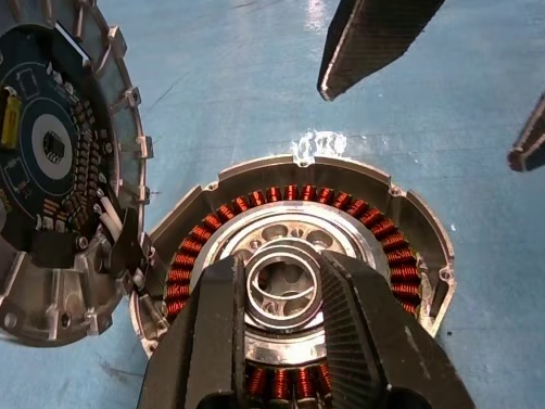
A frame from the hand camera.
[request] I need to know: is the motor housing @ 293,291 over 24 cm from the camera?
[reply] No
[request] Assess if pixel 189,215 is at a larger distance from the camera than pixel 253,13.
[reply] No
[request] What is the distance between the camera and pixel 125,3?
[reply] Approximately 40.3 cm
